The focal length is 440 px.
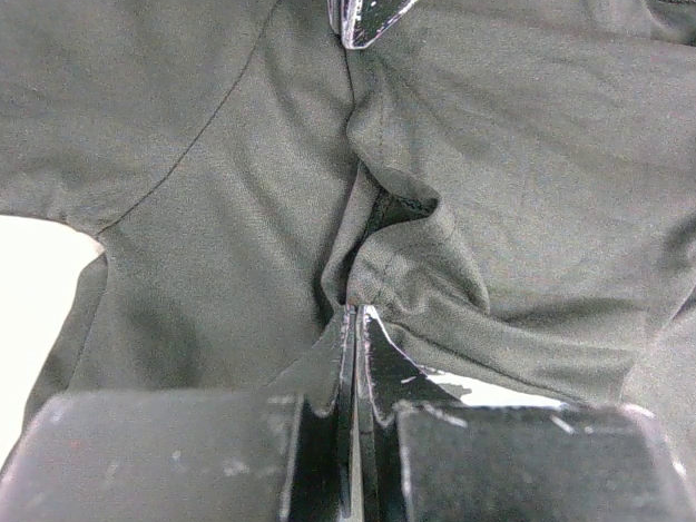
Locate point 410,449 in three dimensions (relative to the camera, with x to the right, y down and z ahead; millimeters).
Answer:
(5, 14, 31)

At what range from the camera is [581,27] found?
189 millimetres

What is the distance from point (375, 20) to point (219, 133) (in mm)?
69

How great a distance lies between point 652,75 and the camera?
193mm

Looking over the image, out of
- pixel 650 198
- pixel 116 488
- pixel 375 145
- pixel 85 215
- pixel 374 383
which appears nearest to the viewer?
pixel 116 488

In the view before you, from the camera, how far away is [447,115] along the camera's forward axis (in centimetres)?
17.3

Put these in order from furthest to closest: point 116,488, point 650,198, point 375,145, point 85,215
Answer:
point 650,198, point 375,145, point 85,215, point 116,488

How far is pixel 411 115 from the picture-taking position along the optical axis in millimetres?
171

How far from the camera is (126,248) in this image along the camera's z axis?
15.1cm

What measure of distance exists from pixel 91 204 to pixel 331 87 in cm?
9.6

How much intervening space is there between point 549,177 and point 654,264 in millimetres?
61

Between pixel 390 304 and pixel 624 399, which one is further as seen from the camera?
pixel 624 399

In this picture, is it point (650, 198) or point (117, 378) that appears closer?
point (117, 378)

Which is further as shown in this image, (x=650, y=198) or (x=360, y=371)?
(x=650, y=198)

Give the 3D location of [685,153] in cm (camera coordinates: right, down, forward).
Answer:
(15.7, -5.0, 19.8)

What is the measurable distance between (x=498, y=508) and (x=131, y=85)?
171mm

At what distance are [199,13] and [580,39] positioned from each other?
0.517ft

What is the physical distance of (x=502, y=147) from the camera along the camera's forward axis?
0.178 metres

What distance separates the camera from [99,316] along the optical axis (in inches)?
5.91

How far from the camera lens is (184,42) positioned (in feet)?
0.513

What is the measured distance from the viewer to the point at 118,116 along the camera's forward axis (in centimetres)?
15.2

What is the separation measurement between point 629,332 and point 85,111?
225 millimetres

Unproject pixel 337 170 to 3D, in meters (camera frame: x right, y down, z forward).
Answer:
(-0.004, -0.035, 0.168)
